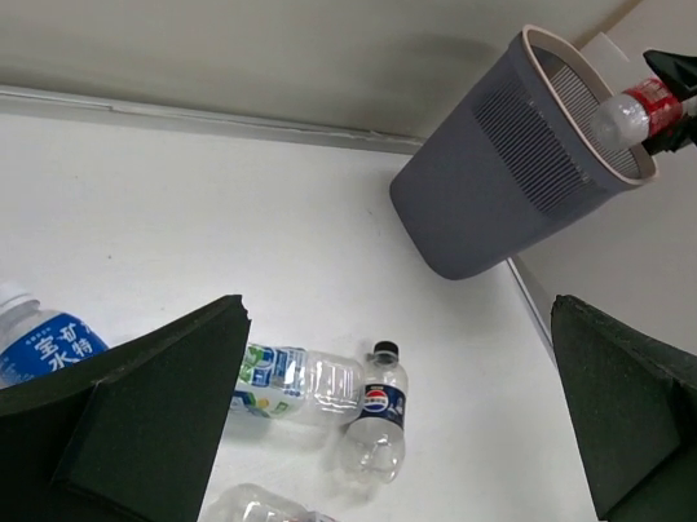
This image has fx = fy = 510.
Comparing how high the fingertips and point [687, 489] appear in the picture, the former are higher.
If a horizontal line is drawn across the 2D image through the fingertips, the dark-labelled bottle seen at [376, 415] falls below it.
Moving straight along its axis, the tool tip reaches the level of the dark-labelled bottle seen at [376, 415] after 10.9 centimetres.
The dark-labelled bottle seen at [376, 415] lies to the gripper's left.
